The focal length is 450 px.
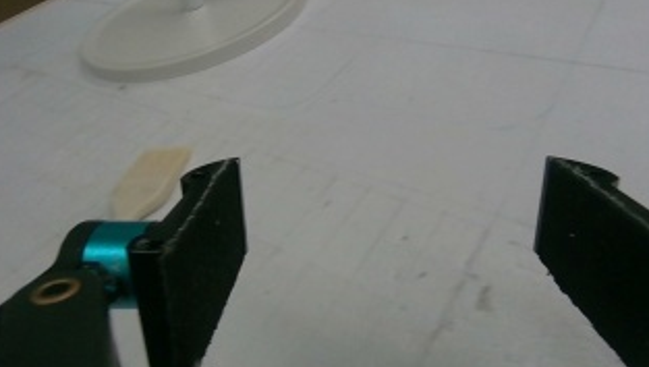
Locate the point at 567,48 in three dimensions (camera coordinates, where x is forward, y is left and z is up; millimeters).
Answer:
(259, -144, 80)

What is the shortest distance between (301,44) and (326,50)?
26 mm

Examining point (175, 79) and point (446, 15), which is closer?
point (446, 15)

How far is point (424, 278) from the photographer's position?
0.17 m

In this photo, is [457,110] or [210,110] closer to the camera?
[457,110]

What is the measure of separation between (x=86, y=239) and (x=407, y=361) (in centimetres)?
11.4

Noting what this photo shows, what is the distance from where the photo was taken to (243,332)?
0.580 feet

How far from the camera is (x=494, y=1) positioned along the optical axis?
320 millimetres

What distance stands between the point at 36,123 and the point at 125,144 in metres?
0.10

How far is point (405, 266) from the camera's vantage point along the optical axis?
0.18 meters

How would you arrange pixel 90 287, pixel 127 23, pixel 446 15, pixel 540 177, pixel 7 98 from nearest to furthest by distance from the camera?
pixel 90 287
pixel 540 177
pixel 446 15
pixel 7 98
pixel 127 23

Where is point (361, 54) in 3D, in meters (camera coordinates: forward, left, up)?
(0.307, -0.026, 0.088)

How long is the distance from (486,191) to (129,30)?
352 millimetres

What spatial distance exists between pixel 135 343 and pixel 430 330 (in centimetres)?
11.6

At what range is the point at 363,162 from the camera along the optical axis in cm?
23.0

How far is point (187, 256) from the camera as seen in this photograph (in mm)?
76

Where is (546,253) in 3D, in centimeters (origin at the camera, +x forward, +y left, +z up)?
(9.7, -4.9, -1.5)

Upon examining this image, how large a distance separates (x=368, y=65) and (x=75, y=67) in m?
0.27

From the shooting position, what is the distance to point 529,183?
0.20 m

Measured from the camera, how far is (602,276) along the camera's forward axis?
0.258 ft

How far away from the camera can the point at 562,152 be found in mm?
203

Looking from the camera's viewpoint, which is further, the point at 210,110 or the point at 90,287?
the point at 210,110

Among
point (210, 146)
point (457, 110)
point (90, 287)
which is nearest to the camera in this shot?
point (90, 287)
